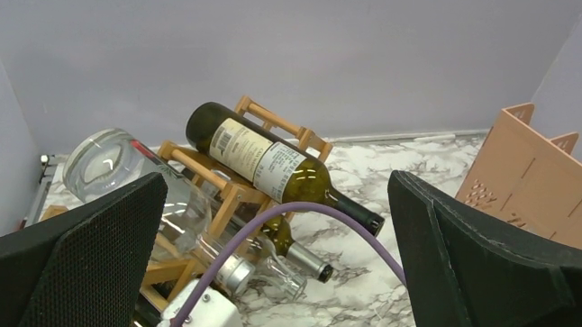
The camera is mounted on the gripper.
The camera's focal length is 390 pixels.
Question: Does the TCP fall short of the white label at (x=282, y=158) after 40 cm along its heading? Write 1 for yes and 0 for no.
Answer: 0

